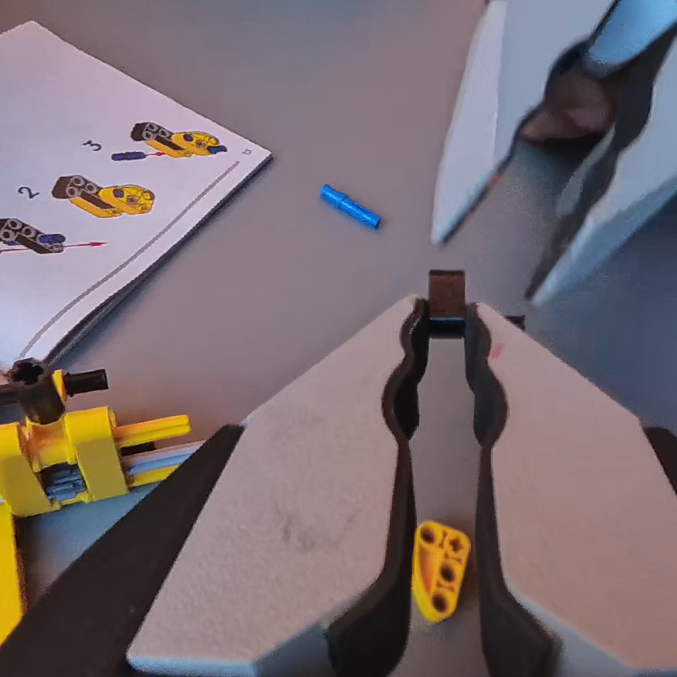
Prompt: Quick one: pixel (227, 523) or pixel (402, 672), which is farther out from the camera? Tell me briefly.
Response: I'd go with pixel (402, 672).

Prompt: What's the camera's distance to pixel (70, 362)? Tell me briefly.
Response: 20 centimeters, roughly.

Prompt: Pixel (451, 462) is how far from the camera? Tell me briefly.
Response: Somewhere near 19 centimeters.

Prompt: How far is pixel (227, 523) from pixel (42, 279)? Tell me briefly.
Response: Around 14 centimeters.

